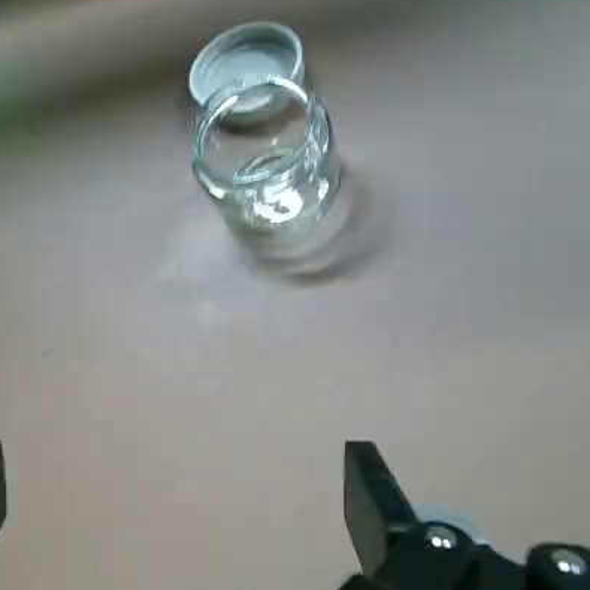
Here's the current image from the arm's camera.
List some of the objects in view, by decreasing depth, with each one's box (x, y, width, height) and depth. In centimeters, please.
1. white jar lid: [188, 22, 117, 103]; 43.5 cm
2. clear glass jar: [193, 76, 149, 160]; 40.0 cm

